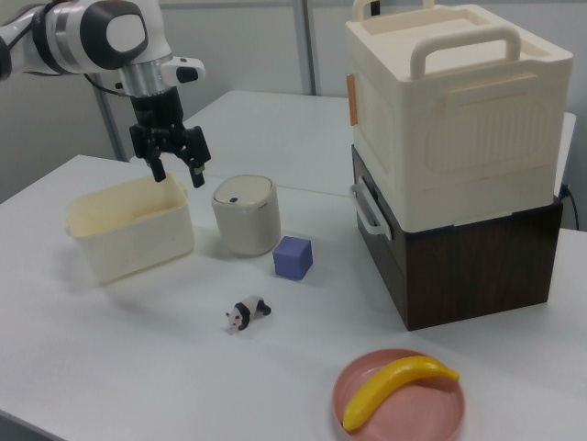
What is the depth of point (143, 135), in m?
0.949
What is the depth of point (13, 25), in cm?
75.6
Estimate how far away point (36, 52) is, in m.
0.766
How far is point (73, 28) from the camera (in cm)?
72.1
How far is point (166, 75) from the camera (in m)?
0.846
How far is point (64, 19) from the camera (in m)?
0.729
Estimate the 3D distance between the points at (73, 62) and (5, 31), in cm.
9.4
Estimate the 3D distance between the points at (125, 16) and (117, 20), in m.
0.015
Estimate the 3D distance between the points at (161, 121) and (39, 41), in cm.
20.3
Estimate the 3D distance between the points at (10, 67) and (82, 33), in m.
0.114
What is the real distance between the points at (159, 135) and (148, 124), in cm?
4.0
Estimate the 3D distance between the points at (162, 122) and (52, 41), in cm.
19.6
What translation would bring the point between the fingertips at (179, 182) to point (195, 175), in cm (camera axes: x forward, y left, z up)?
-4.3, -3.6, 0.9
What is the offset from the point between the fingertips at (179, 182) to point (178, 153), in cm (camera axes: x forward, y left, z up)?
-6.2, -1.1, 4.2
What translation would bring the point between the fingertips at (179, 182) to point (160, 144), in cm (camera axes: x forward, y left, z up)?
-4.0, 2.4, 6.0
